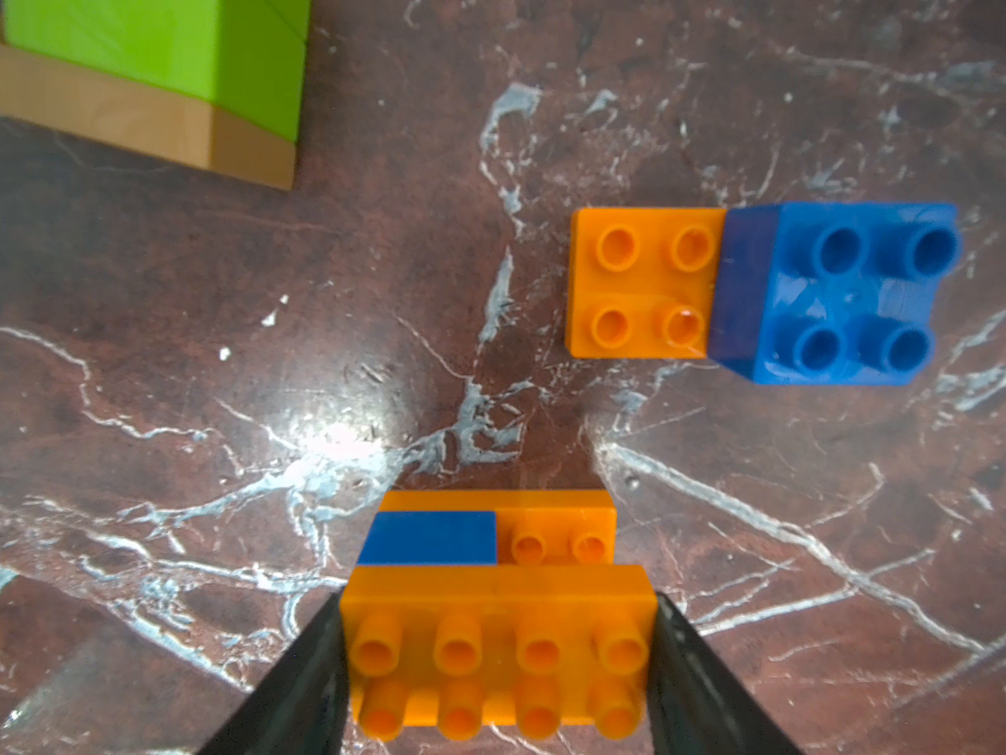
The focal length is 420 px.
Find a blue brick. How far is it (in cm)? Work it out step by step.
Position in the image: (829, 274)
Edge pixels: (833, 384), (835, 204)
Apparent size = √((835 - 833)² + (384 - 204)²) = 180 px
True size ≈ 3.1 cm
Depth = focal length · true size / apparent size = 420 · 3.1 / 180 = 7.2 cm
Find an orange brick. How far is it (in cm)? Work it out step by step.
Position in the image: (645, 255)
Edge pixels: (570, 282), (714, 283)
Apparent size = √((714 - 570)² + (283 - 282)²) = 144 px
True size ≈ 3.3 cm
Depth = focal length · true size / apparent size = 420 · 3.3 / 144 = 9.6 cm
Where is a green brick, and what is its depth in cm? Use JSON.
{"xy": [222, 51], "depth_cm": 6.7}
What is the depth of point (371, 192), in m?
0.101
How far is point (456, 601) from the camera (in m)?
0.084
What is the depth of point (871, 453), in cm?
11.9
